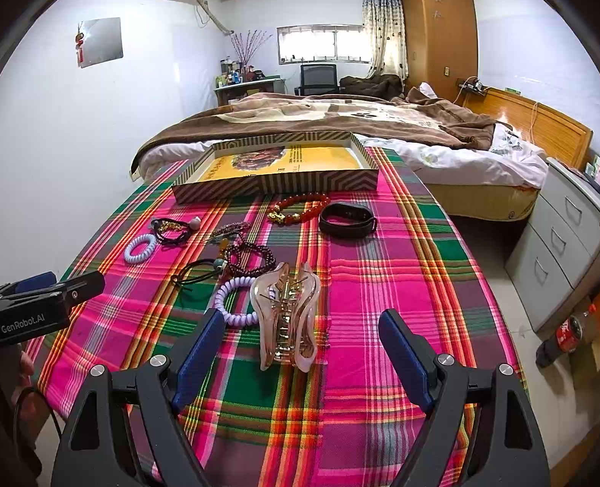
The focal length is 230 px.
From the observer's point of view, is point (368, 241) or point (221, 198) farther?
point (221, 198)

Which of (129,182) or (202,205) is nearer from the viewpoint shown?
(202,205)

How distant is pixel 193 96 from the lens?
1841 mm

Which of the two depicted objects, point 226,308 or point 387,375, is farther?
point 226,308

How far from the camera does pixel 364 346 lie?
0.16 metres

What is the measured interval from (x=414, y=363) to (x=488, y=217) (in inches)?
38.26

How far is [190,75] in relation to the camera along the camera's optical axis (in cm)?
169.2

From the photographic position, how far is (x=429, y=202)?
306mm

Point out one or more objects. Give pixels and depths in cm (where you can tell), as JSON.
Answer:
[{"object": "purple coil tie", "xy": [235, 302]}, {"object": "dark bead bracelet", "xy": [250, 258]}, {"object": "plaid tablecloth", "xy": [396, 270], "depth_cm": 21.5}, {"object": "shallow striped box", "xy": [279, 182], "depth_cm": 32.7}, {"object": "black band", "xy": [347, 220]}, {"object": "red bead bracelet", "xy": [300, 211]}]

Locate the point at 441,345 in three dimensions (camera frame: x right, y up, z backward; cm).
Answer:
(11.3, -8.0, -14.8)

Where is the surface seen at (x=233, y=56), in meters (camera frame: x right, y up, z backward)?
(-0.843, 2.390, -2.172)

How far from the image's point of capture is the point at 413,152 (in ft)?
2.19

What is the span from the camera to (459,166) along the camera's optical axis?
0.64m

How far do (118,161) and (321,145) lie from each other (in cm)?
149.2

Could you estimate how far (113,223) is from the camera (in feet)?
1.08

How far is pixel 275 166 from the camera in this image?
0.42 metres

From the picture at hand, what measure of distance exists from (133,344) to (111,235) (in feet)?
0.80

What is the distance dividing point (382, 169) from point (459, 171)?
48.7 centimetres
